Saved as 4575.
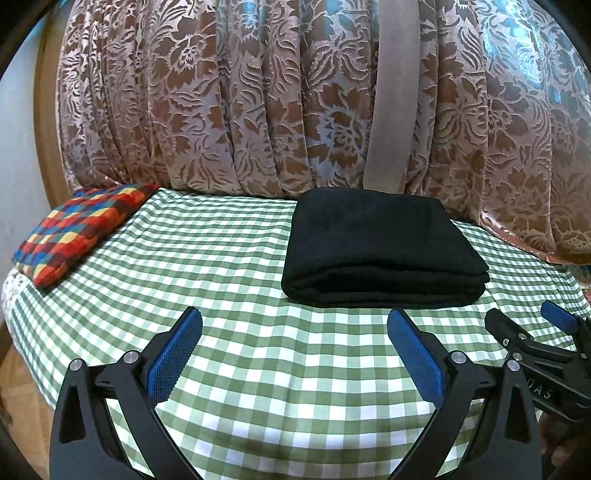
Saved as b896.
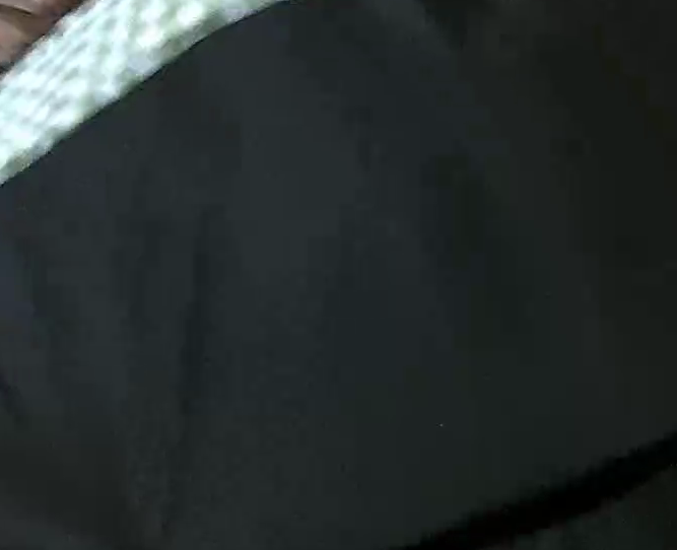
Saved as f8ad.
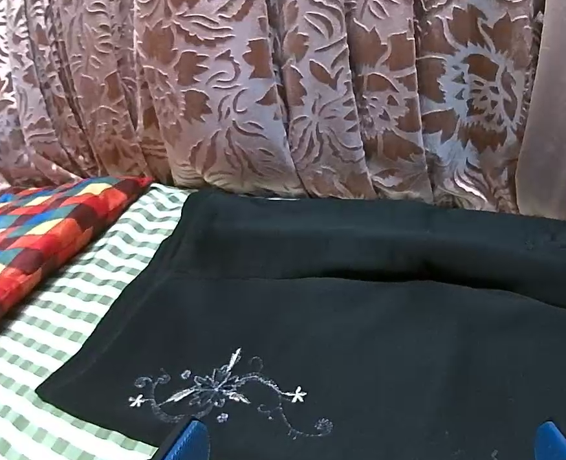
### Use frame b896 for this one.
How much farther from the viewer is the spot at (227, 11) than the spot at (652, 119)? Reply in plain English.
The distance from the camera to the spot at (227, 11) minus the distance to the spot at (652, 119) comes out to 15.4 centimetres.

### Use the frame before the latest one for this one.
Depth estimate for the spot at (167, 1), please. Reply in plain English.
The distance between the lens and the spot at (167, 1) is 34.2 centimetres.

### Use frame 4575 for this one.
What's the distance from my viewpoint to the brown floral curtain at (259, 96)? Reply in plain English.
The brown floral curtain at (259, 96) sits 37.5 centimetres from the camera.

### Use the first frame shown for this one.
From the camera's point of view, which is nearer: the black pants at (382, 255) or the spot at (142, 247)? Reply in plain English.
Of the black pants at (382, 255) and the spot at (142, 247), the shallower in depth is the black pants at (382, 255).

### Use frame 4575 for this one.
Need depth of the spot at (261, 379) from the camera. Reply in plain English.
From the lens, the spot at (261, 379) is about 20.1 centimetres away.

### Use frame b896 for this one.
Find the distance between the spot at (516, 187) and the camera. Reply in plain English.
As far as I can tell, the spot at (516, 187) is 14.7 centimetres from the camera.

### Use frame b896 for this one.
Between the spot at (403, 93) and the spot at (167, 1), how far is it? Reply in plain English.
The 3D distance between the spot at (167, 1) and the spot at (403, 93) comes to 23.7 centimetres.

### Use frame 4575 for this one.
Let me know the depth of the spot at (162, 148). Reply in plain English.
The range from the camera to the spot at (162, 148) is 47.1 centimetres.

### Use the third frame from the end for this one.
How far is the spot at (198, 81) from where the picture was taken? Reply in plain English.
Seen from the camera, the spot at (198, 81) lies at a depth of 35.8 centimetres.

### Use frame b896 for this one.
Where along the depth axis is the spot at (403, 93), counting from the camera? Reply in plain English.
The range from the camera to the spot at (403, 93) is 16.8 centimetres.

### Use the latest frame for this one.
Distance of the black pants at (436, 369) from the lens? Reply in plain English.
The camera is separated from the black pants at (436, 369) by 24.3 centimetres.

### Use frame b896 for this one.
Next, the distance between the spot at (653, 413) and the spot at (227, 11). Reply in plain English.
The spot at (653, 413) and the spot at (227, 11) are 26.4 centimetres apart.

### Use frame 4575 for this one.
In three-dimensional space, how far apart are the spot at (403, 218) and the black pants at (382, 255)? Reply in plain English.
The straight-line distance between the spot at (403, 218) and the black pants at (382, 255) is 11.6 centimetres.

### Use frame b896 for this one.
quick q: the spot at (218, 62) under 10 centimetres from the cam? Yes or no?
No.

